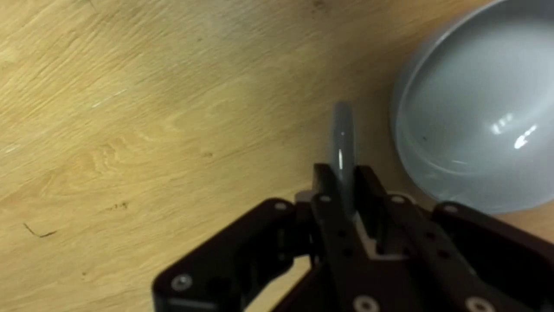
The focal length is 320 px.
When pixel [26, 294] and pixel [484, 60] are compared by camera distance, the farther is pixel [26, 294].
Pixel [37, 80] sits 12.5 in from the camera.
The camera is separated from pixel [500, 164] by 12.7 in.
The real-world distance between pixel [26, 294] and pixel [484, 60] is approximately 25.3 in.
